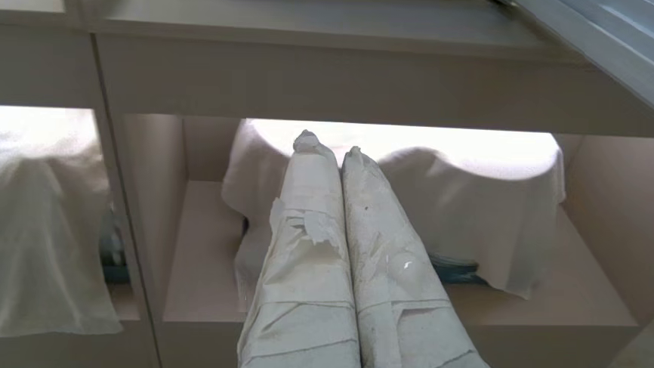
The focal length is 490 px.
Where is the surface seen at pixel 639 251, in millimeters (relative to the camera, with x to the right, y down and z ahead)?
(544, 118, 882)

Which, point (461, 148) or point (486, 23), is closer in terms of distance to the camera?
point (486, 23)

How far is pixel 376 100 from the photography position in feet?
1.712

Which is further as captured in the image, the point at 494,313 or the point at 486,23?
the point at 494,313

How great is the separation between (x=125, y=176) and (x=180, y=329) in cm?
32.3

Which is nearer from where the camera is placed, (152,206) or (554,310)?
(152,206)

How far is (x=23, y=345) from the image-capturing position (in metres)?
0.762

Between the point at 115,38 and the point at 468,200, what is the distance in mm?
540

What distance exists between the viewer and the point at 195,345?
0.811 m

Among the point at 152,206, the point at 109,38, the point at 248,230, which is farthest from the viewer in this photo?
the point at 248,230

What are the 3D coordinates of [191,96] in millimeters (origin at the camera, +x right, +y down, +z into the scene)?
(-141, -91, 504)

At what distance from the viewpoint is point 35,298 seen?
2.369 ft

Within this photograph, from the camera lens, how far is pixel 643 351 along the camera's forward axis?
1.326 metres

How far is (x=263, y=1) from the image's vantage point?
49.7cm

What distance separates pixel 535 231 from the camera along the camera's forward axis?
2.648ft

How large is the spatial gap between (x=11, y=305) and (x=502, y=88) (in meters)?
0.753

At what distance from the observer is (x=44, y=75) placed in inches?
18.60

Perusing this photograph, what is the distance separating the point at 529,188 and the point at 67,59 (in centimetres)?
64.1

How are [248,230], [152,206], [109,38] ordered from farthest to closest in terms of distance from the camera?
[248,230], [152,206], [109,38]

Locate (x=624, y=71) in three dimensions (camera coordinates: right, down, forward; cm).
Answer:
(22.7, -8.6, 39.1)

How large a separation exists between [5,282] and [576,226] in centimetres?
106.4

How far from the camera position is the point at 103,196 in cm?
72.6

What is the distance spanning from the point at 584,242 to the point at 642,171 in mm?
196
